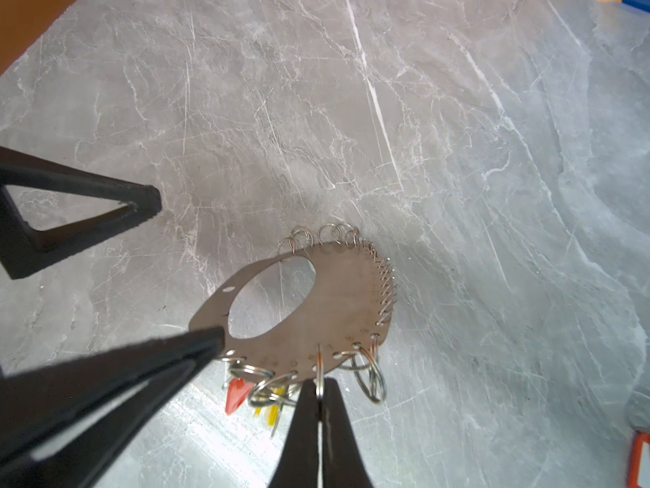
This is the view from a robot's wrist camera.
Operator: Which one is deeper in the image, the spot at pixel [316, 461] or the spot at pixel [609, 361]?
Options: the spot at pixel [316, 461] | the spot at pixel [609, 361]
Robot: the spot at pixel [609, 361]
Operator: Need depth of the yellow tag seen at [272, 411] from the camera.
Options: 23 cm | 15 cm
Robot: 23 cm
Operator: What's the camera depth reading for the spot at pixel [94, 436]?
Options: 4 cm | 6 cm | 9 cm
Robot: 9 cm
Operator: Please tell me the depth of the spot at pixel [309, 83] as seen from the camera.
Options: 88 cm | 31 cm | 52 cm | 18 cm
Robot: 31 cm
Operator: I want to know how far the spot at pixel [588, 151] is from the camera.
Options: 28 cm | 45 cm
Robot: 28 cm
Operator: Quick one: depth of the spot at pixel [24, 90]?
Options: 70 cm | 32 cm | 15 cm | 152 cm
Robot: 32 cm
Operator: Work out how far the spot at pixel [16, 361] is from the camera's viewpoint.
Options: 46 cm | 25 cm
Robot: 25 cm
